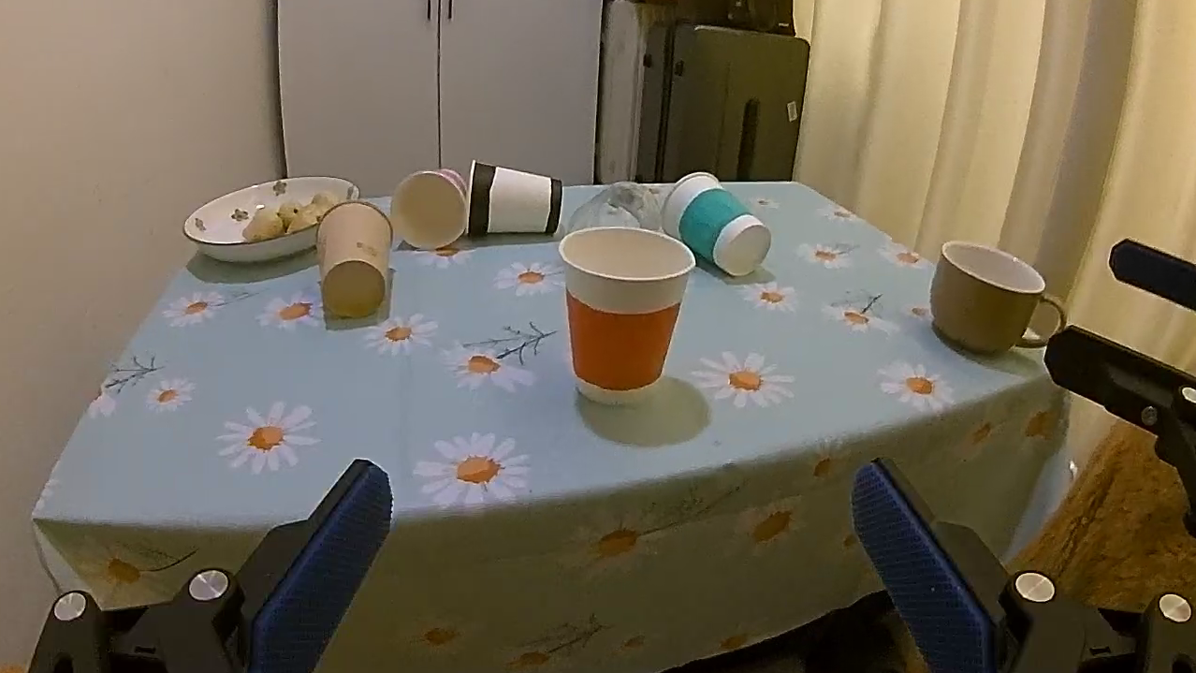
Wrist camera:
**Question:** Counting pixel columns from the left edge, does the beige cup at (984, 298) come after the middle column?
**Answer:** yes

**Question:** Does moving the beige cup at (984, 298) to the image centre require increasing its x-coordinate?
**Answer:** no

